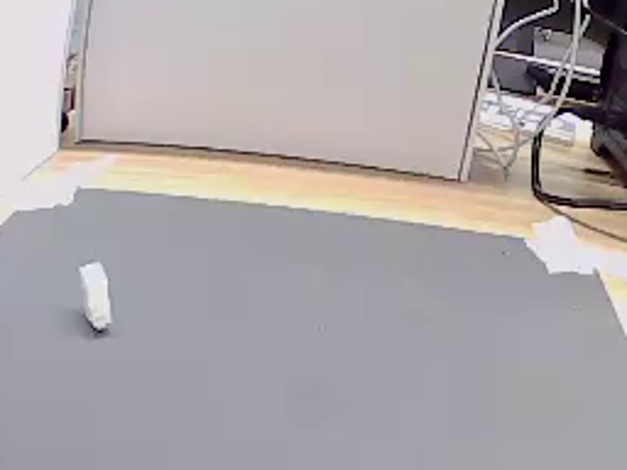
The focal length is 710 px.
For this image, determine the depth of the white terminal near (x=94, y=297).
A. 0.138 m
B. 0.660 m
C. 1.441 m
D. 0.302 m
D
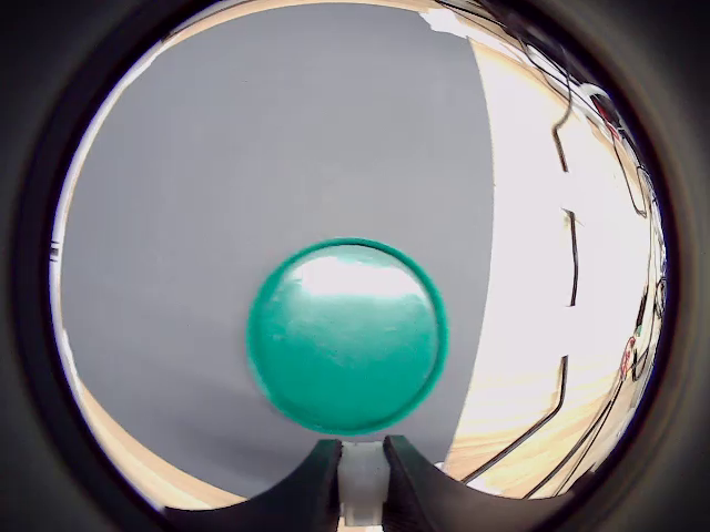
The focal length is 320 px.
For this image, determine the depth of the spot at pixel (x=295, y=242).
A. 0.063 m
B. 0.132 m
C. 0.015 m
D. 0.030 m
B
